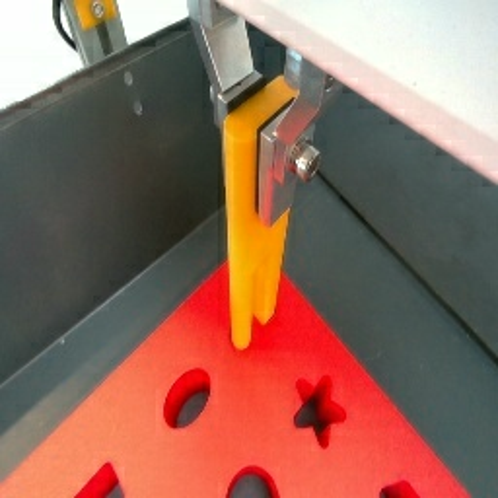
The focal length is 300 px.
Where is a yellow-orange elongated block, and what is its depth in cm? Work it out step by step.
Pixel: (255, 249)
Edge pixels: (245, 347), (260, 89)
Span in the image = √((260 − 245)² + (347 − 89)²) = 258 px
True span ≈ 14.6 cm
Distance = focal length × true span / span in the image = 300 × 14.6 / 258 = 17.0 cm
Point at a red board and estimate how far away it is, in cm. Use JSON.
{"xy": [257, 395], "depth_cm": 22.0}
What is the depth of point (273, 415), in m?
0.214
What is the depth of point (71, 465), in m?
0.200
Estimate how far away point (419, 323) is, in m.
0.298
